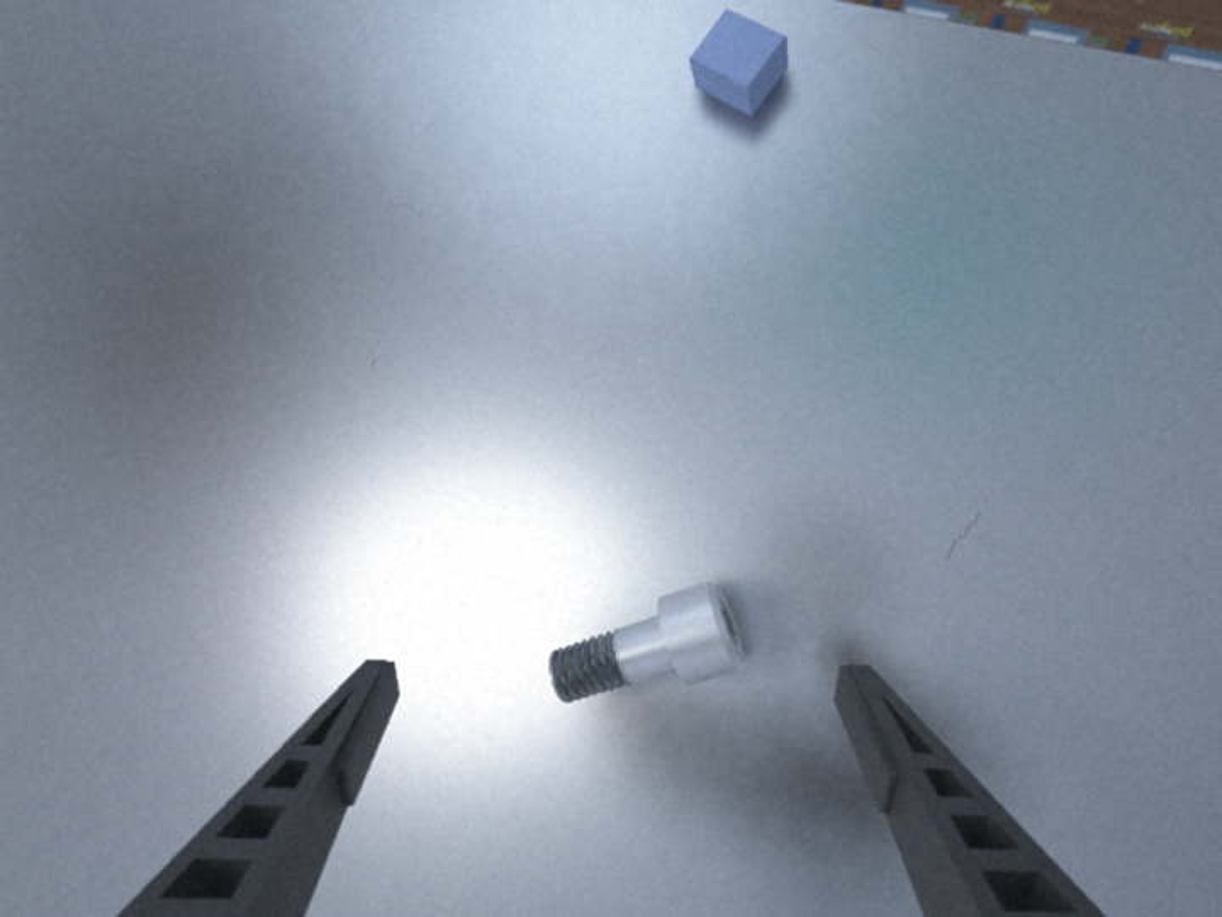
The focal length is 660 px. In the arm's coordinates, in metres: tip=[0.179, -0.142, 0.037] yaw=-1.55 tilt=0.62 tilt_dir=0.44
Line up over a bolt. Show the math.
Bolt: at (654, 647)
Going straight down, the gripper lands at: (643, 663)
Error right in the image ≈ 0.003 m
Error up in the image ≈ 0.004 m
Image right, in the arm's axes = (cos(yaw), sin(yaw)) = (cos(-1.55), sin(-1.55)) = (0.021, -1.000)
Image up, in the arm's axes = (-sin(yaw), cos(yaw)) = (1.000, 0.021)
Move = error right * image right + error up * image up = 0.003 * (0.021, -1.000) + 0.004 * (1.000, 0.021) = (0.004, -0.003) m
Target = tip + move = (0.179, -0.142) + (0.004, -0.003) = (0.183, -0.145) m
Distance to move = sqrt(0.004^2 + (-0.003)^2) = 0.005 m
Lined up already (within 0.02 m)? 0.005 < 0.02, so yes
